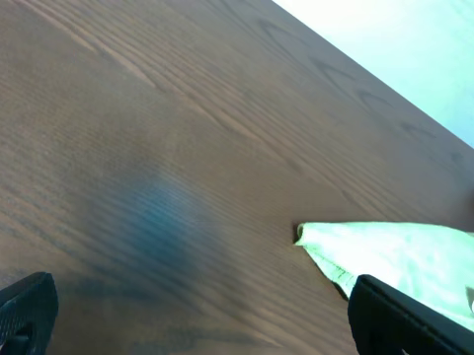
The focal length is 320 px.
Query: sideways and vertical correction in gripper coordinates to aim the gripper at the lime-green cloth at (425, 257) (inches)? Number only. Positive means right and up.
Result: [10, -7]
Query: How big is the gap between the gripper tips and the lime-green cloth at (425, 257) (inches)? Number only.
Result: 15
